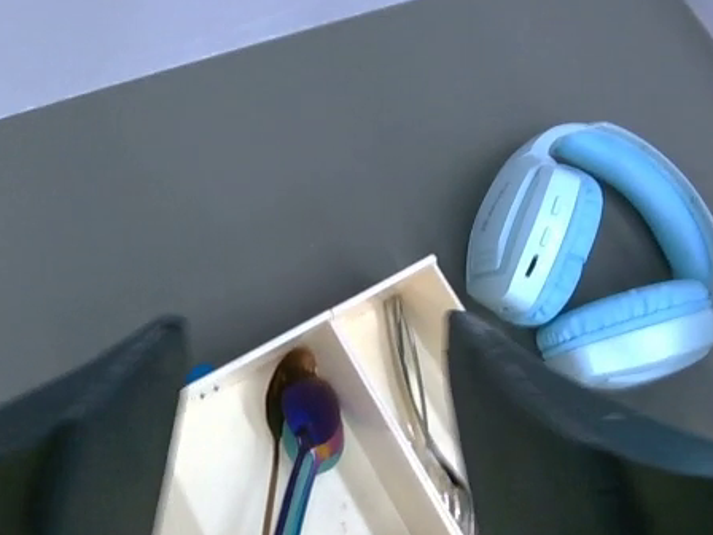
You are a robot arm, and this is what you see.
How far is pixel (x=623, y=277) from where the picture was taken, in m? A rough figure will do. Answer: 0.50
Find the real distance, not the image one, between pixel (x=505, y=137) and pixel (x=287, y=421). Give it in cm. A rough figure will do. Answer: 29
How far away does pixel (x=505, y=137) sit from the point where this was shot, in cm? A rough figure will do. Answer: 51
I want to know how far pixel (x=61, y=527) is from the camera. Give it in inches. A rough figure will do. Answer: 3
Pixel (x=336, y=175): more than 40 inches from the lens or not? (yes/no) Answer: no
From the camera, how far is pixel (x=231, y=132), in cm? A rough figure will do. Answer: 44
